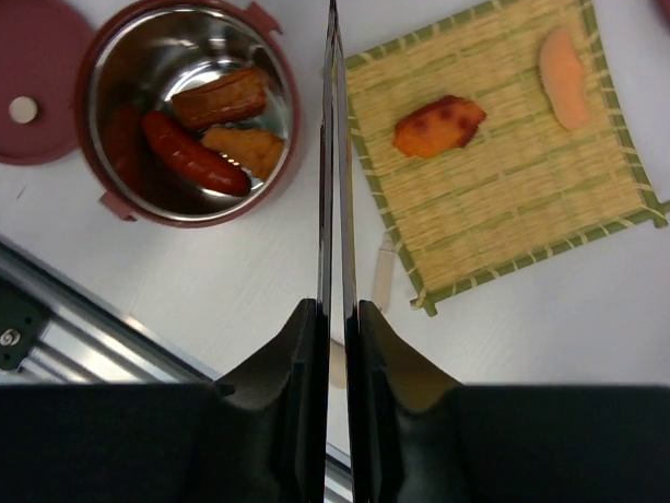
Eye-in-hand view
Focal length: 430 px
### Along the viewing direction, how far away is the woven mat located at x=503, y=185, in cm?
35.4

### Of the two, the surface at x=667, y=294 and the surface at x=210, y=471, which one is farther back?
surface at x=667, y=294

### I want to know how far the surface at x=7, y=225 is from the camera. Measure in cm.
37.9

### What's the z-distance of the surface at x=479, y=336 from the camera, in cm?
37.3

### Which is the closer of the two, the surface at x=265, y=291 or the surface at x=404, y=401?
surface at x=404, y=401

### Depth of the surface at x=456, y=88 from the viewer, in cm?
34.7

